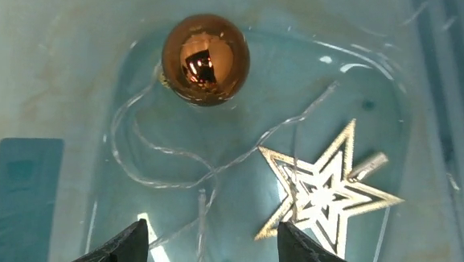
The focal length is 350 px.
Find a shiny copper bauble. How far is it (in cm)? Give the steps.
Position in the image: (205, 51)
Edges: (205, 14), (205, 105)
Apparent size = 105 - 14 = 91 px
Real size ≈ 4.5 cm
Depth = focal length · real size / apparent size = 350 · 4.5 / 91 = 17.3 cm
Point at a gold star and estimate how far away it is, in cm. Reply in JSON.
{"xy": [326, 198], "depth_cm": 22.1}
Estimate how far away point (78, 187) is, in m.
0.23
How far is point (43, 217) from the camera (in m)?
0.19
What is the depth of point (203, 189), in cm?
22.4
